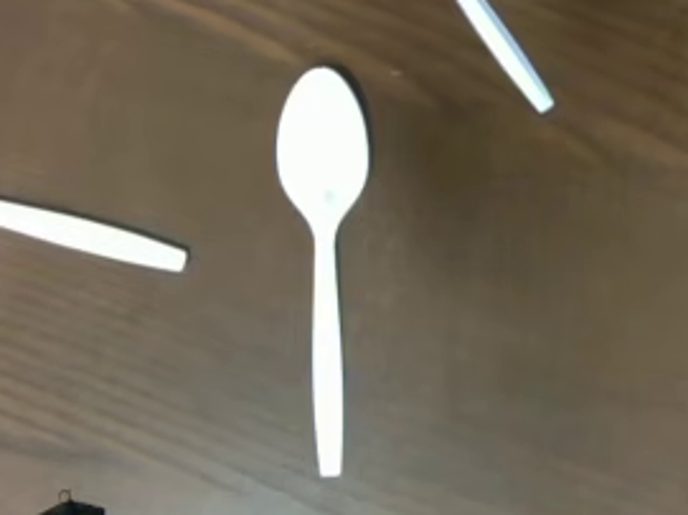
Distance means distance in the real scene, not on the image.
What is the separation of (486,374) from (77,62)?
0.718ft

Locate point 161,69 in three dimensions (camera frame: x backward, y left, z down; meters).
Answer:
(-0.373, 0.076, -0.081)

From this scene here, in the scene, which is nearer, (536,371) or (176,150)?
(536,371)

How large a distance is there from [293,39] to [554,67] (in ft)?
0.382

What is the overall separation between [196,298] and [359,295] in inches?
2.63

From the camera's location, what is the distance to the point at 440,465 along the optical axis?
1.123ft

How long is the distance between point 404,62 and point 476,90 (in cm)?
3.4

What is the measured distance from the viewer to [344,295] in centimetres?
35.4

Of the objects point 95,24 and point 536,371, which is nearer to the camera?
point 536,371

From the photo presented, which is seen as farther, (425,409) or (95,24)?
(95,24)

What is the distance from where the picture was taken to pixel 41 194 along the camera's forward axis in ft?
1.206

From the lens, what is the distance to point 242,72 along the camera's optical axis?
37.1 cm

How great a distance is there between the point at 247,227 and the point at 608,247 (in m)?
0.156

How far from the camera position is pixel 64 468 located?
35.1 centimetres

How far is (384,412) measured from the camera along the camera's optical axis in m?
0.347

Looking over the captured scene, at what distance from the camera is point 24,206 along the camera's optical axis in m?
0.366

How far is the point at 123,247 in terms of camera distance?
0.361m

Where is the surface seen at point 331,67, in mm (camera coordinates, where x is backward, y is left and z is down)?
(-368, 4, -83)

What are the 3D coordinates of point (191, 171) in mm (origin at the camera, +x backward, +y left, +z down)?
(-365, 62, -37)

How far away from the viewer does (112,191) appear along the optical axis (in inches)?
14.41

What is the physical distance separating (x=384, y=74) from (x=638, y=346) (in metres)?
0.163
